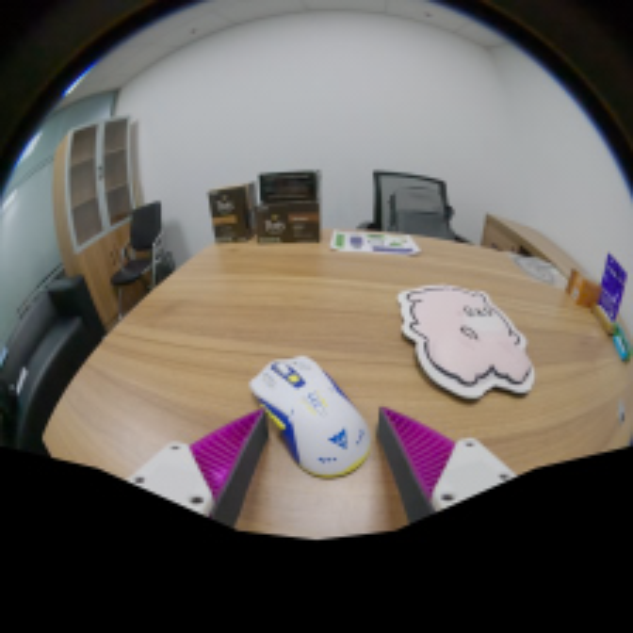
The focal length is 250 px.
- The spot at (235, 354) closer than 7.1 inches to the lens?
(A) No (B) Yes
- (A)
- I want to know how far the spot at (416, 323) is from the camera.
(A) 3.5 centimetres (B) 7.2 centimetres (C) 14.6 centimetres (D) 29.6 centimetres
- (D)
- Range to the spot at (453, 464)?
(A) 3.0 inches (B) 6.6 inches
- (A)
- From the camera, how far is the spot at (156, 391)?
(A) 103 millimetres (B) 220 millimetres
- (B)
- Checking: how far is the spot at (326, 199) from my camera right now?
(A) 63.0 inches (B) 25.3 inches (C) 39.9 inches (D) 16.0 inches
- (A)
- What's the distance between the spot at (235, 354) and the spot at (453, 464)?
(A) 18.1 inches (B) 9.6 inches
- (B)
